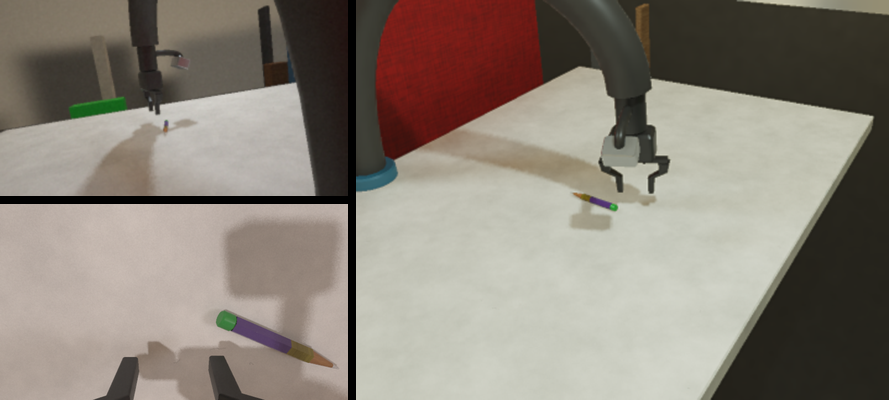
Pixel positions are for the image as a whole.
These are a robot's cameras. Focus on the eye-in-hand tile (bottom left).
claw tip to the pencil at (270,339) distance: 6cm
